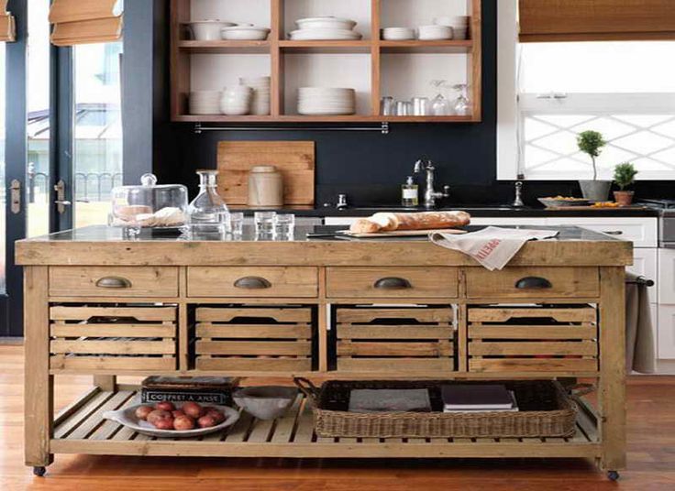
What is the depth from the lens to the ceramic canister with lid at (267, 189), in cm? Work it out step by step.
Edge pixels: (266, 165), (266, 208)
True size parallel to the image plane: about 26.8 cm
Size in pixels = 208 - 165 = 43 px
Focal length: about 1010 px
Distance = focal length * true size / size in pixels = 1010 * 26.8 / 43 = 629.5 cm
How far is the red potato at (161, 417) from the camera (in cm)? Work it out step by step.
Edge pixels: (146, 418), (173, 418)
True size parallel to the image plane: about 10.3 cm
Size in pixels = 173 - 146 = 27 px
Distance = focal length * true size / size in pixels = 1010 * 10.3 / 27 = 385.3 cm
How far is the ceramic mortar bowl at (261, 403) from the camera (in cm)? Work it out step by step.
Edge pixels: (232, 397), (297, 397)
True size parallel to the image plane: about 25.1 cm
Size in pixels = 297 - 232 = 65 px
Distance = focal length * true size / size in pixels = 1010 * 25.1 / 65 = 390.0 cm
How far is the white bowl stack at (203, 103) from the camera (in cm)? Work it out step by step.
Edge pixels: (188, 102), (220, 102)
True size parallel to the image plane: about 19.5 cm
Size in pixels = 220 - 188 = 32 px
Distance = focal length * true size / size in pixels = 1010 * 19.5 / 32 = 615.5 cm
